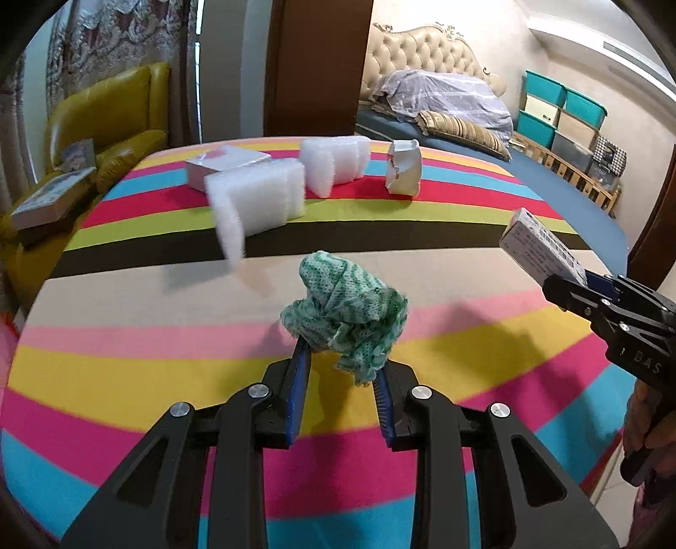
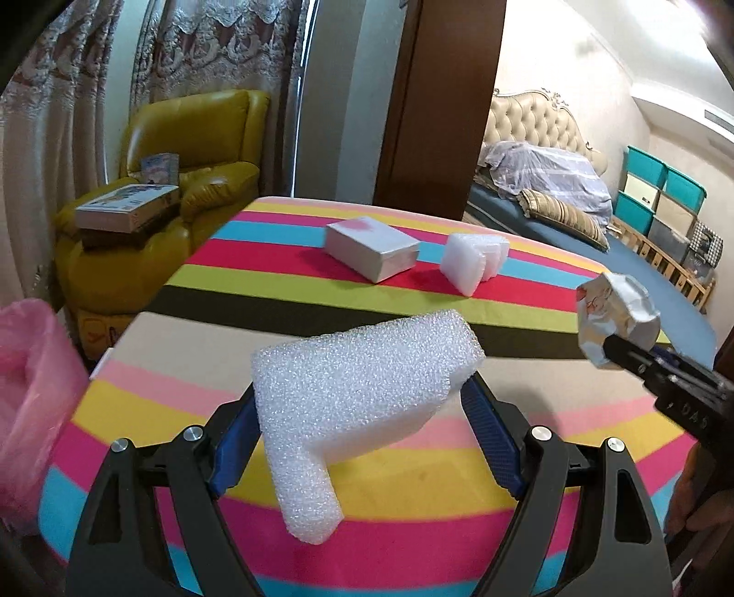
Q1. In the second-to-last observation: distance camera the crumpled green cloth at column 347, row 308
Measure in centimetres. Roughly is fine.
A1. Approximately 10 cm.

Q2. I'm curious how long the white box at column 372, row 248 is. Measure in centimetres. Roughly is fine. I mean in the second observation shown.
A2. Looks like 11 cm.

